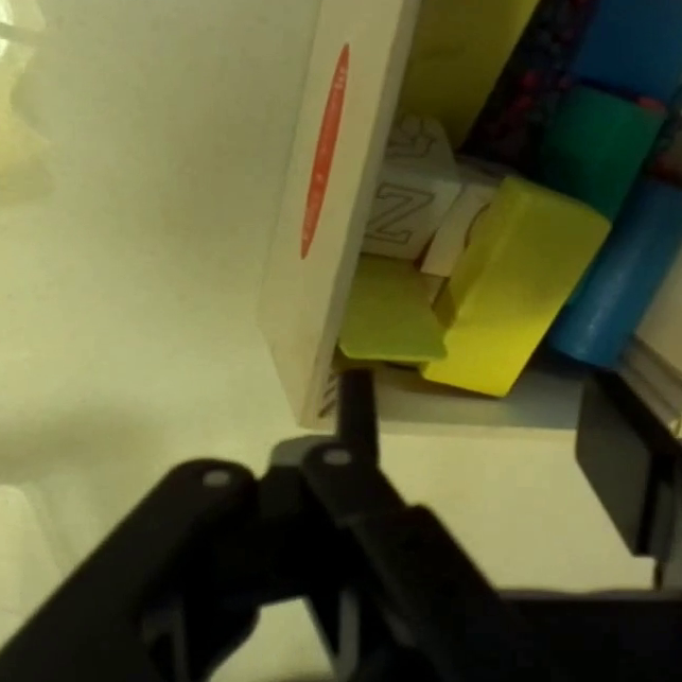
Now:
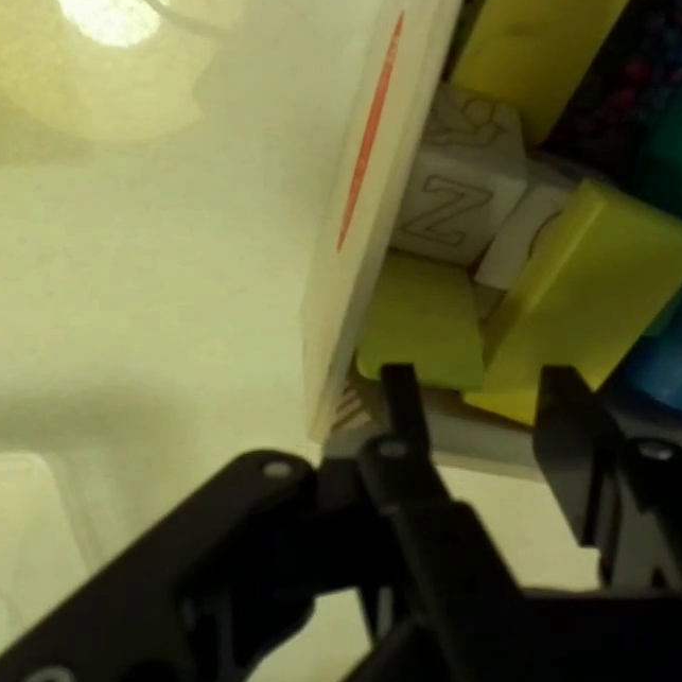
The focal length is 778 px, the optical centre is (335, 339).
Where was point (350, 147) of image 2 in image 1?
[298, 166]
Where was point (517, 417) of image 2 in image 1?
[469, 385]
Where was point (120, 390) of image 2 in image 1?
[92, 413]
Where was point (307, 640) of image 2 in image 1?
[283, 626]
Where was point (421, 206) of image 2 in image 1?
[373, 211]
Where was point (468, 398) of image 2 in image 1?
[426, 374]
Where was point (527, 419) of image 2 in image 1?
[478, 385]
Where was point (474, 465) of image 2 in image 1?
[441, 430]
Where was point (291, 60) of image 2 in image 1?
[234, 92]
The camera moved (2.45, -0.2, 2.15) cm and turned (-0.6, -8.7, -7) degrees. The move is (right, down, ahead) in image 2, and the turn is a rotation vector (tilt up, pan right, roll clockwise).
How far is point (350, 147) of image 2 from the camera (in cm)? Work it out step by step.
Same point in image 1: (298, 166)
Lens distortion: small
Corrected for the turn = (298, 166) rotated by (0.6, 8.7, 7) degrees = (438, 160)
Shift in x = 438 - 350 = 88 px
Pixels from centre = 438 - 335 = 103 px
Depth = (focal length · move right - pixels from centre · move ahead) / shift = (778 · 2.45 - 103 · 2.15) / 88 = (1906.1 - 221.45) / 88 = 1684.65 / 88 = 19.1 cm
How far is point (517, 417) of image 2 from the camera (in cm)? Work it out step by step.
Same point in image 1: (469, 385)
Lens distortion: small
Corrected for the turn = (469, 385) rotated by (0.6, 8.7, 7) degrees = (588, 402)
Shift in x = 588 - 517 = 71 px
Pixels from centre = 588 - 335 = 253 px
Depth = (focal length · move right - pixels from centre · move ahead) / shift = (778 · 2.45 - 253 · 2.15) / 71 = (1906.1 - 543.95) / 71 = 1362.15 / 71 = 19.2 cm
